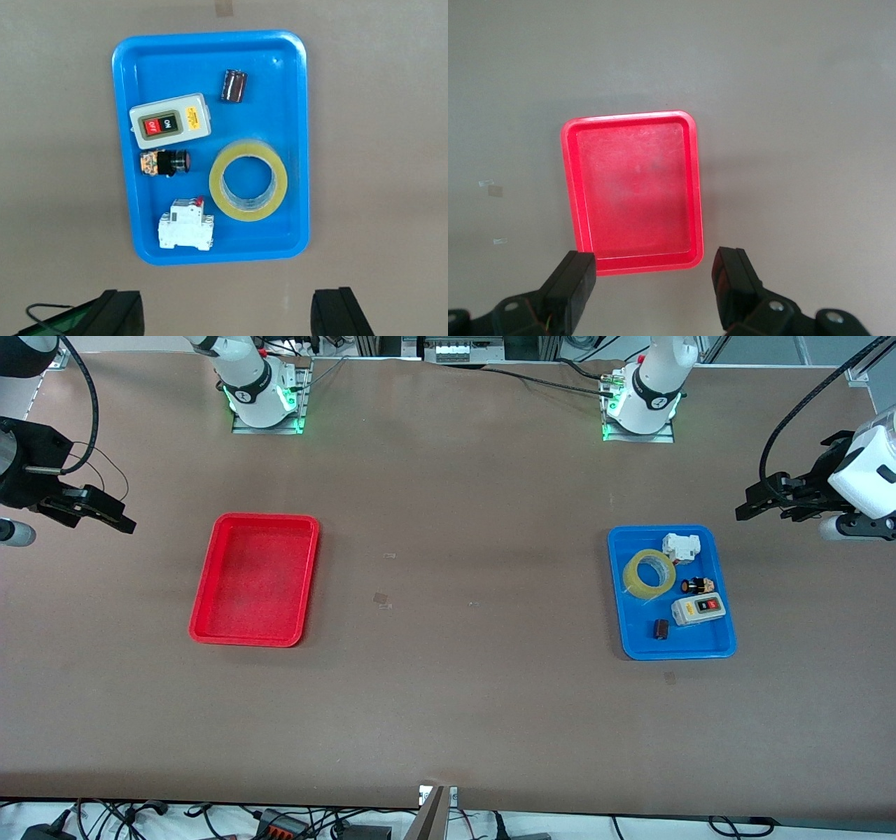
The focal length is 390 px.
> What's the distance from my viewpoint to the blue tray at (298,121)? (Unit: centimeters) Round it. Say it as you would aloud.
fifty-three centimetres
> What's the distance to the spot at (348,119) from the camera position? (Unit: centimeters) Round it. Say it as you would aloud.
fifty-six centimetres
> the depth at the spot at (285,231)? (Unit: centimeters) Round it. Say it as you would aloud.
sixty centimetres
